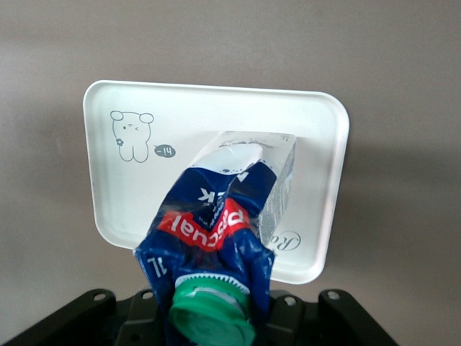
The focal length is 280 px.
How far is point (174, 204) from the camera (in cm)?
12.1
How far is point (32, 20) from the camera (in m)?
0.347
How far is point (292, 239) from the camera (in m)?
0.331
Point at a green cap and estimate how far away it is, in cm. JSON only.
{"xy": [210, 309], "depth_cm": 9.0}
